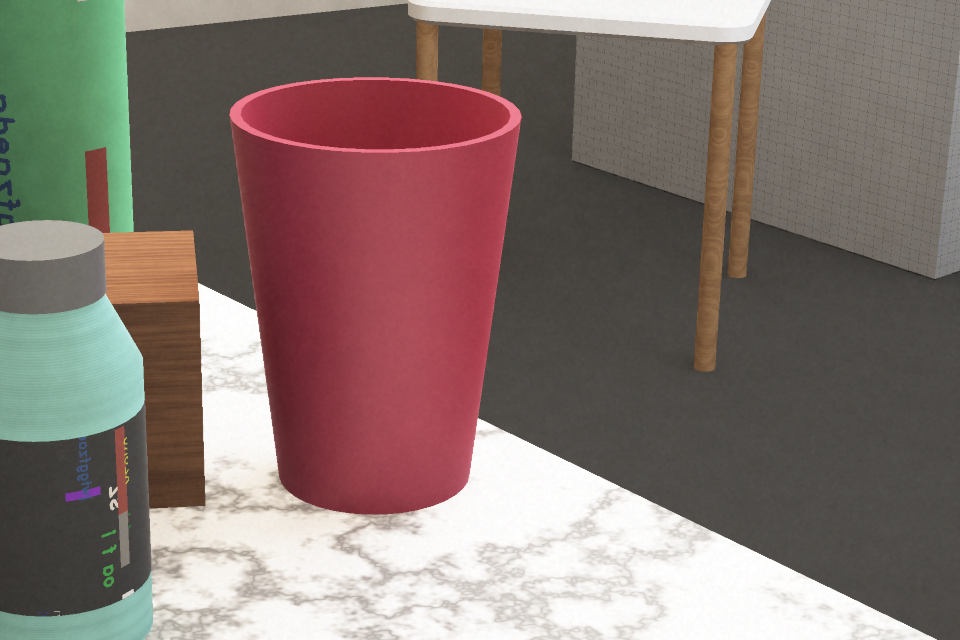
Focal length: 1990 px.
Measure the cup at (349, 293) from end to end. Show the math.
Physical span ~ 12.7 cm
Edge pixels: (319, 506), (381, 78)
Apparent span = sqrt((381 - 319)**2 + (506 - 78)**2) = 432 px
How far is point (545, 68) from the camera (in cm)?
413.9
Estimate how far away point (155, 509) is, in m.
0.56
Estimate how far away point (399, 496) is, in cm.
56.3
